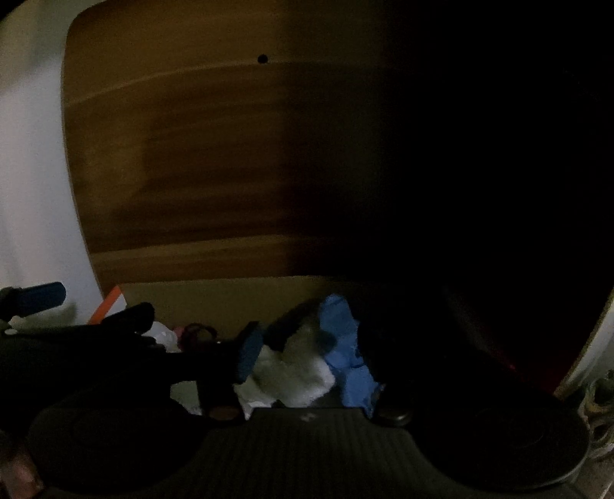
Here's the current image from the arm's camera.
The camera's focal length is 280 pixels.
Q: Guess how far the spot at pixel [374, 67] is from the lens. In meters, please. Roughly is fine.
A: ~0.18 m
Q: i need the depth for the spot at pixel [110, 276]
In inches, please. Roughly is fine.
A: ~9 in
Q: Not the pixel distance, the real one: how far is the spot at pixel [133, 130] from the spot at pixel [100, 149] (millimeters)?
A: ~35 mm
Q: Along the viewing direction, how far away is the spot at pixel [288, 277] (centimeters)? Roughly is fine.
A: ~23 cm
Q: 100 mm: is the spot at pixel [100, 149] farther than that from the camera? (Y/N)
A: Y
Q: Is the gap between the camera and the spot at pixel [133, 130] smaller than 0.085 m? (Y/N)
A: N
